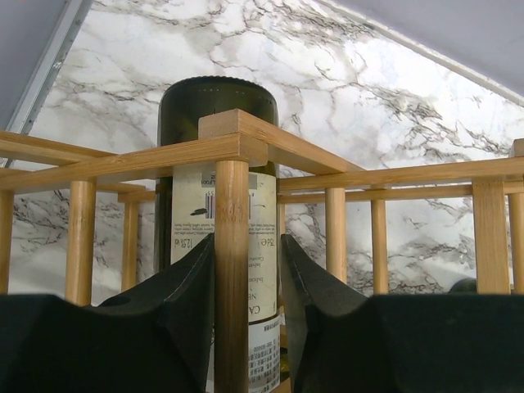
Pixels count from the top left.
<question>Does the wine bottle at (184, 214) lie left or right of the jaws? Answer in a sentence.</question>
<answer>The answer is left.</answer>
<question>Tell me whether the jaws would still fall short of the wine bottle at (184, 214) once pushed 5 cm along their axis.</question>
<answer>no</answer>
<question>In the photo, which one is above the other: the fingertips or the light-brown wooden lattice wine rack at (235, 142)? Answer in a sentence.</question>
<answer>The light-brown wooden lattice wine rack at (235, 142) appears above the fingertips in the photo.</answer>
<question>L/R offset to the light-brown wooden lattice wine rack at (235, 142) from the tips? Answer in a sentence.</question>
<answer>I'd say 0.5 cm left.</answer>
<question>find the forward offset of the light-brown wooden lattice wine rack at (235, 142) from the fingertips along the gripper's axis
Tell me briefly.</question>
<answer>The light-brown wooden lattice wine rack at (235, 142): 1.8 cm.</answer>
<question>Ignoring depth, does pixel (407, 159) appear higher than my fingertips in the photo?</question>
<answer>Yes.</answer>
